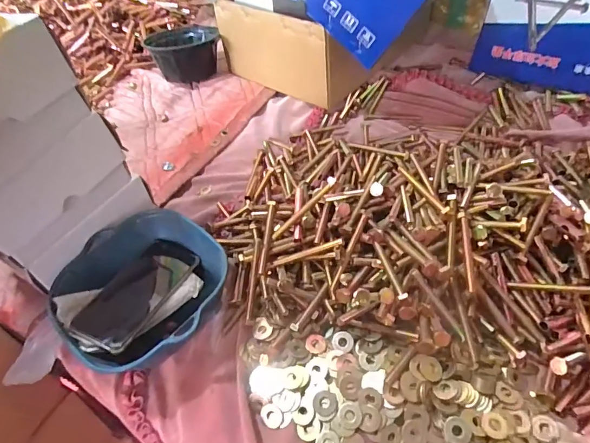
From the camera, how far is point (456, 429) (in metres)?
0.40

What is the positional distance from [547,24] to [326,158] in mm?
443

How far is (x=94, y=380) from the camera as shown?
0.48 m

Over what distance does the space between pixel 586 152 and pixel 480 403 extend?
0.46 m

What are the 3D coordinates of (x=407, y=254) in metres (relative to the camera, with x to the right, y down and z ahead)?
(0.131, 0.039, 0.473)

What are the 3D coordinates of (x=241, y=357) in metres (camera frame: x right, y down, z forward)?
(-0.061, 0.157, 0.467)

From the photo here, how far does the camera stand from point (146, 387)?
46.7cm

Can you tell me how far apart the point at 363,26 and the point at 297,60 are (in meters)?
0.15

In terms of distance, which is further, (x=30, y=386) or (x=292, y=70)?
(x=292, y=70)

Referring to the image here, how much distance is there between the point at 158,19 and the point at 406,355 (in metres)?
0.96

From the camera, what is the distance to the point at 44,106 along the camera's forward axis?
1.361 feet

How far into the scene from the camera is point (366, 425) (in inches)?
16.37

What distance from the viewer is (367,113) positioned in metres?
0.77

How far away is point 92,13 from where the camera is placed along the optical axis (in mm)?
952

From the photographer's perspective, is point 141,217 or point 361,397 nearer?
point 361,397

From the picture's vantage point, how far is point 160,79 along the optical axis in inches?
35.18

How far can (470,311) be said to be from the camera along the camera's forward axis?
0.46 metres

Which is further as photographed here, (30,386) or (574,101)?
(574,101)

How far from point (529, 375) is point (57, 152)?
0.57 m

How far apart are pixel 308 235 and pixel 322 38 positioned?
0.36 m

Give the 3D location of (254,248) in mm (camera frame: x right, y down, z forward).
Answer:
(-50, 34, 499)

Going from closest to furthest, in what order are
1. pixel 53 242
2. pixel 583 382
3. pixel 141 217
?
1. pixel 583 382
2. pixel 53 242
3. pixel 141 217

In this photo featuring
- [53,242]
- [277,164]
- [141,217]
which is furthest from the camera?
[277,164]
